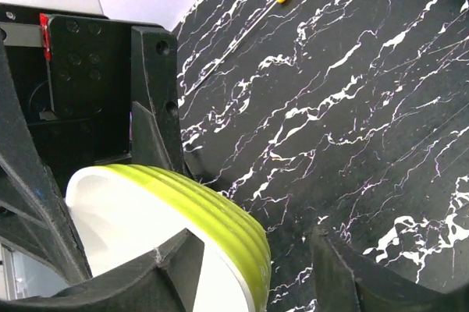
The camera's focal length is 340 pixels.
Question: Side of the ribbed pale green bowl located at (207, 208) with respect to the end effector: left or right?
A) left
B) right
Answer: A

